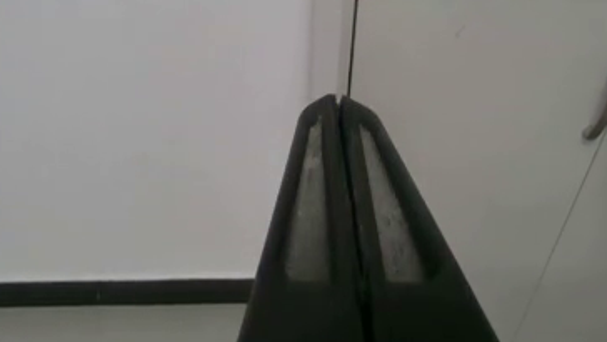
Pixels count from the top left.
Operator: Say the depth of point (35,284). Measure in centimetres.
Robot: 83.8 cm
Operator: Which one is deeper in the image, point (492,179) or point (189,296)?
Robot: point (189,296)
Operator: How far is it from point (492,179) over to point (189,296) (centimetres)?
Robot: 57.8 cm
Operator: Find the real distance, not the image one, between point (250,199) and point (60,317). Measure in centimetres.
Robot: 37.7 cm
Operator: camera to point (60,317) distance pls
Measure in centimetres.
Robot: 86.4 cm
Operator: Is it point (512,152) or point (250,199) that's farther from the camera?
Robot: point (250,199)
